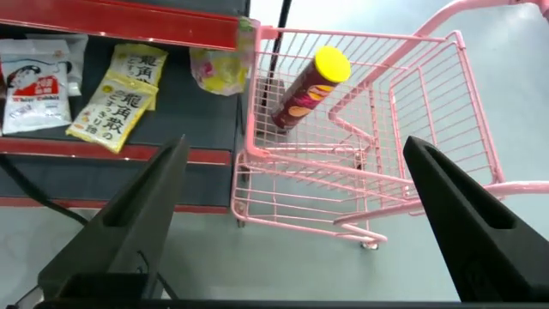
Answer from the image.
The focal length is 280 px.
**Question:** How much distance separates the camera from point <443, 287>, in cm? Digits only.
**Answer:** 119.0

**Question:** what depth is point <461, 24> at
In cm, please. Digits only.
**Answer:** 186.6

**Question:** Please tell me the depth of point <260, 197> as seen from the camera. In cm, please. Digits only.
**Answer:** 112.6

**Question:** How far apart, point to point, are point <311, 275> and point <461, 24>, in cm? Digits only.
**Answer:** 190.6

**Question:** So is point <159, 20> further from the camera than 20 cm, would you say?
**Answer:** yep

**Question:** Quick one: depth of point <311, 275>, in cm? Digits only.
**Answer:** 111.1

